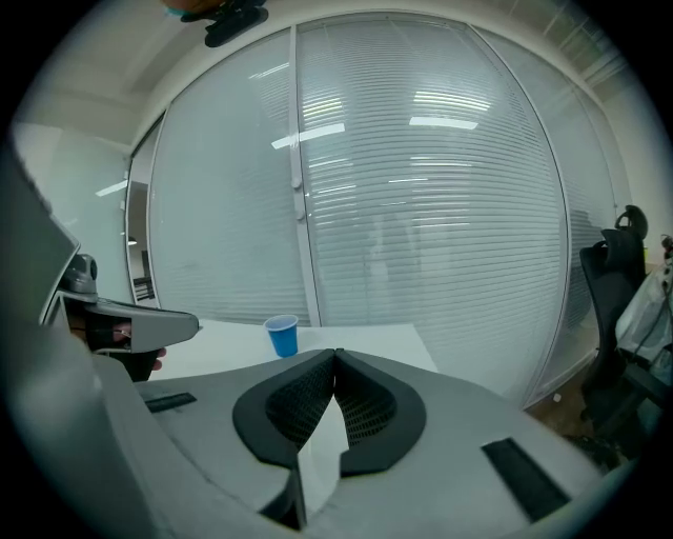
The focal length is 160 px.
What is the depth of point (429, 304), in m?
0.45
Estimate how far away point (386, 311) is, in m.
0.47
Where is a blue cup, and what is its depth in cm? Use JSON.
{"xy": [281, 335], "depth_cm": 28.7}
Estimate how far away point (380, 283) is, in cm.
46.3
